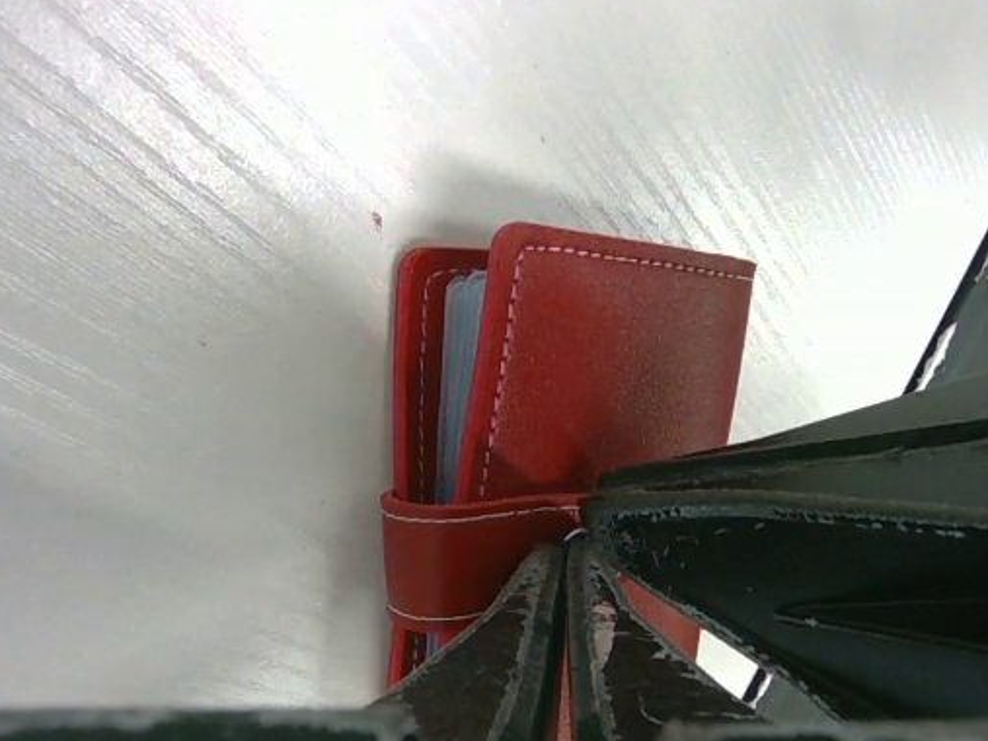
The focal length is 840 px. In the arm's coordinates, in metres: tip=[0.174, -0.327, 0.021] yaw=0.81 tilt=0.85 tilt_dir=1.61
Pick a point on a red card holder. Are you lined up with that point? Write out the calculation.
Red card holder: at (608, 346)
Going straight down, the gripper lands at: (494, 517)
Error right in the picture ≈ 0.011 m
Error up in the picture ≈ 0.035 m
Picture right, in the arm's axes = (cos(yaw), sin(yaw)) = (cos(0.81), sin(0.81)) = (0.689, 0.724)
Picture up, in the arm's axes = (-sin(yaw), cos(yaw)) = (-0.724, 0.689)
Move = error right × picture right + error up × picture up = 0.011 × (0.689, 0.724) + 0.035 × (-0.724, 0.689) = (-0.018, 0.032) m
Target = tip + move = (0.174, -0.327) + (-0.018, 0.032) = (0.156, -0.295) m
Length of the move = √((-0.018)² + 0.032²) = 0.037 m
Lined up (within 0.02 m)? 0.037 ≥ 0.02, so no
